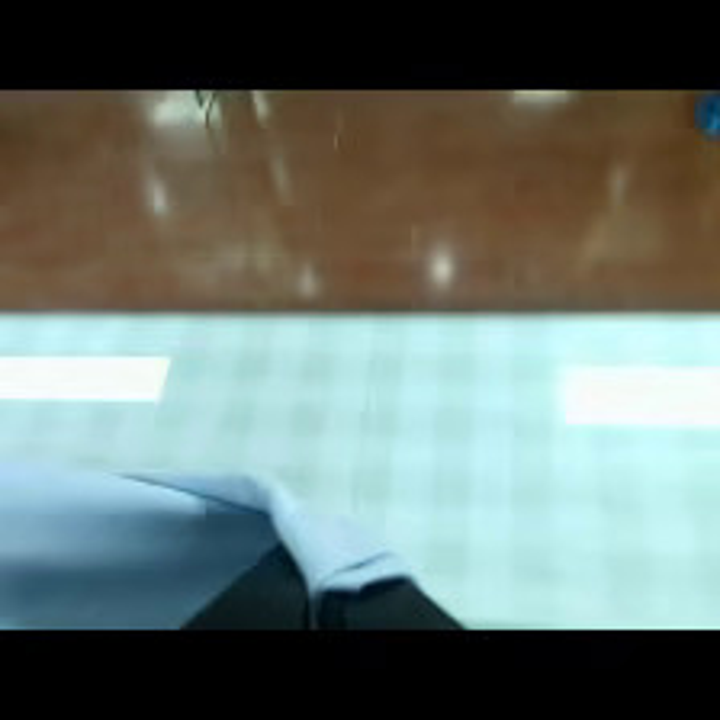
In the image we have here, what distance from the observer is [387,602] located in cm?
14.2
